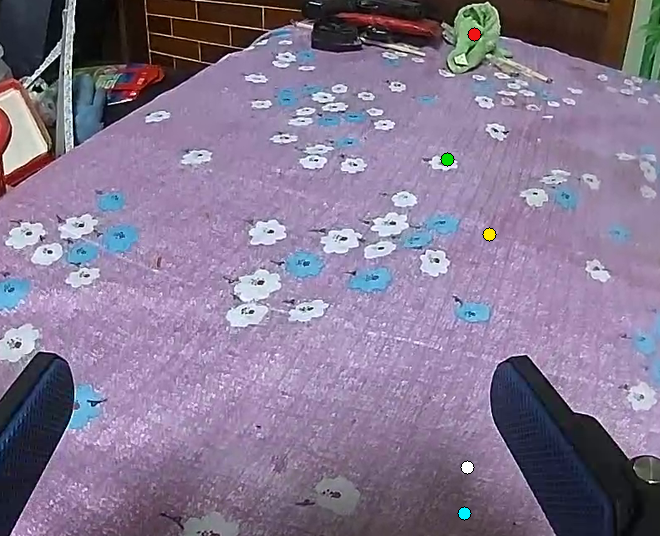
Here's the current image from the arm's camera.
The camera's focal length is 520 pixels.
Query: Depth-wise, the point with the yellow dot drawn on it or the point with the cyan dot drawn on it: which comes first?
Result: The point with the cyan dot drawn on it.
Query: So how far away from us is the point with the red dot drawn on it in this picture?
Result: 61.2 centimeters.
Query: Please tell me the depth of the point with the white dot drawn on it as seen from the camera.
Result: 19.9 centimeters.
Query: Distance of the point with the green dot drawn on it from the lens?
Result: 40.7 centimeters.
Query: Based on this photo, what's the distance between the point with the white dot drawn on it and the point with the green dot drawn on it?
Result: 27.2 centimeters.
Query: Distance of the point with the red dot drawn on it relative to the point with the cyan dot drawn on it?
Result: 60.5 centimeters.
